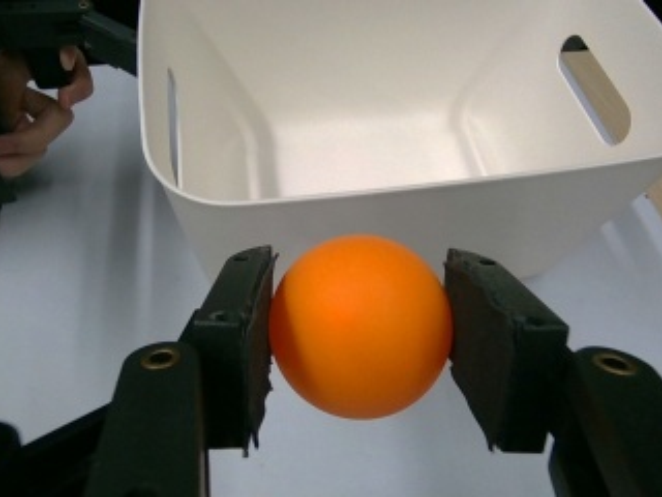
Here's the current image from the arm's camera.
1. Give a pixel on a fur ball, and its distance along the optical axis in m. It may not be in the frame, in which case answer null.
null
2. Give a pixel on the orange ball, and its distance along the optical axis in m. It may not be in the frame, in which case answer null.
(x=358, y=324), 0.071 m
